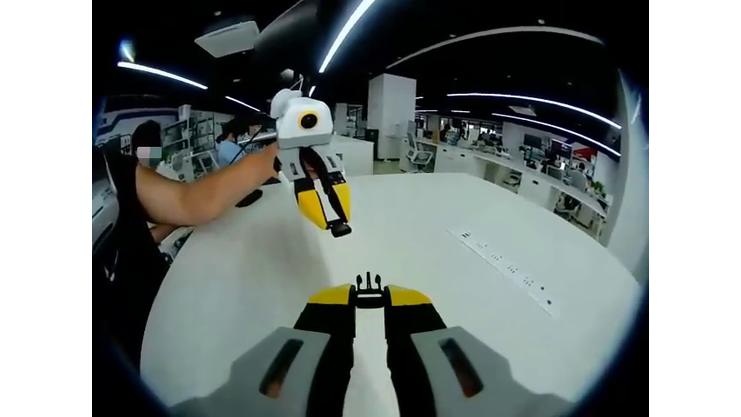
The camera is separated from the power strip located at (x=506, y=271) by 9.4 in.
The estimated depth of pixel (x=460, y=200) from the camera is 20.9 in.
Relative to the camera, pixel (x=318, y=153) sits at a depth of 9.6 in.
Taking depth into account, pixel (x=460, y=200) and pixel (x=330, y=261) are 17.5 in apart.
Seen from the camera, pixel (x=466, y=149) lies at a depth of 104.9 in.
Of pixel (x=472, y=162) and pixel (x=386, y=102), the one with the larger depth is pixel (x=386, y=102).
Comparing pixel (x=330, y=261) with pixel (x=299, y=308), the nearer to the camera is pixel (x=299, y=308).
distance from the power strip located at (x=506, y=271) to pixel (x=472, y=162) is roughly 96.8 in
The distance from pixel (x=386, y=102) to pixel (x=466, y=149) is 102.2 in.
